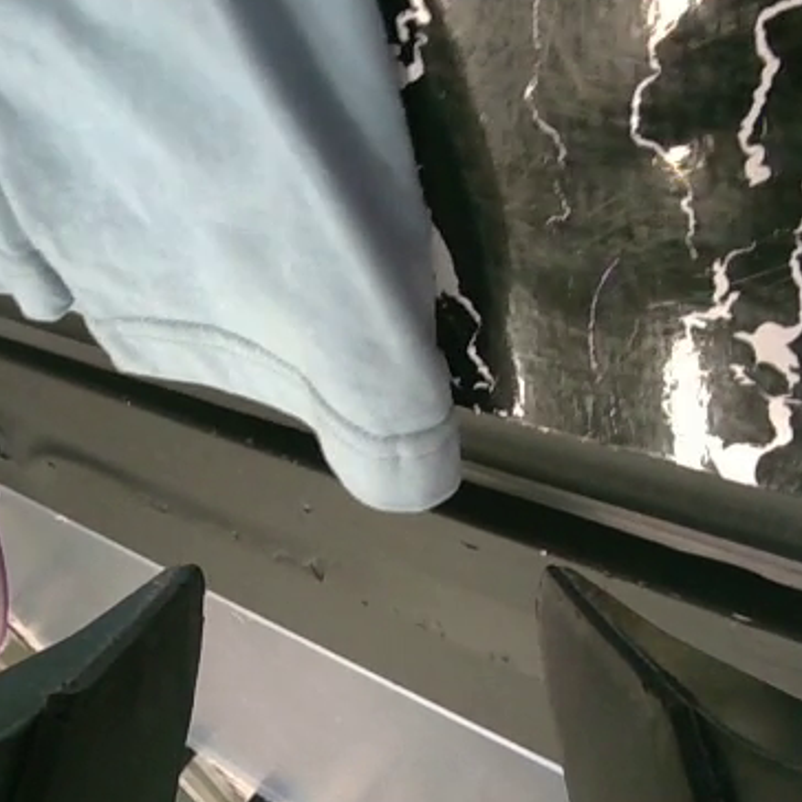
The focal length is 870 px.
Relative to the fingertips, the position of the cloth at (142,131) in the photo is higher.
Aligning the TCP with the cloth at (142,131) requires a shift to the left.
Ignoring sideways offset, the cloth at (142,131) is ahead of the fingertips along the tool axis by 8.9 cm.
